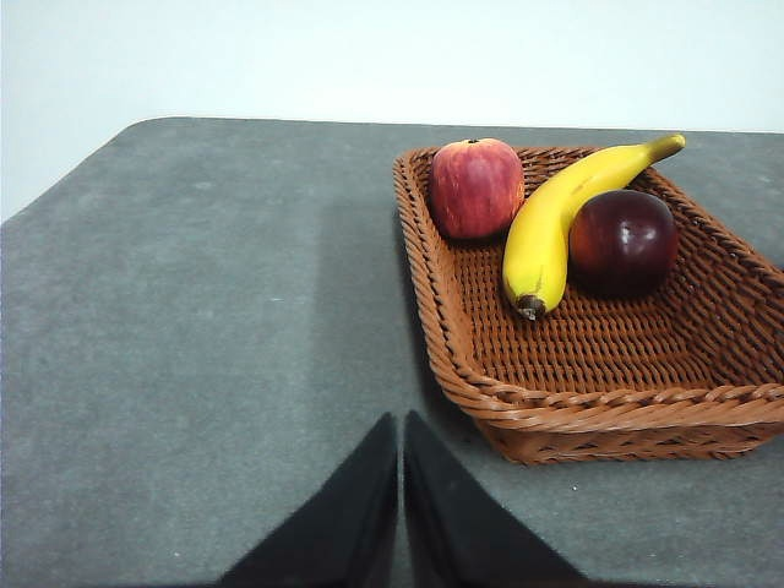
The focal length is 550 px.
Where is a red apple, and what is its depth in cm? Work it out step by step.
Pixel: (478, 184)
Edge pixels: (477, 140), (477, 238)
Span in pixels = 238 - 140 = 98 px
Real span ≈ 6.9 cm
Distance from the camera = focal length · real span / span in pixels = 550 · 6.9 / 98 = 38.7 cm
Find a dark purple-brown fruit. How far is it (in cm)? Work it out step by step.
Pixel: (625, 232)
Edge pixels: (623, 190), (623, 297)
Span in pixels = 297 - 190 = 107 px
Real span ≈ 6.6 cm
Distance from the camera = focal length · real span / span in pixels = 550 · 6.6 / 107 = 33.9 cm
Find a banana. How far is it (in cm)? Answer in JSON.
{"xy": [537, 239], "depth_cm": 34.6}
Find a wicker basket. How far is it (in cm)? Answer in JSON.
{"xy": [674, 373], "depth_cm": 30.6}
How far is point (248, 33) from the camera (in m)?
0.653
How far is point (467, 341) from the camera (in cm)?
30.9
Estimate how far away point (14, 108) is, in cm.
67.9
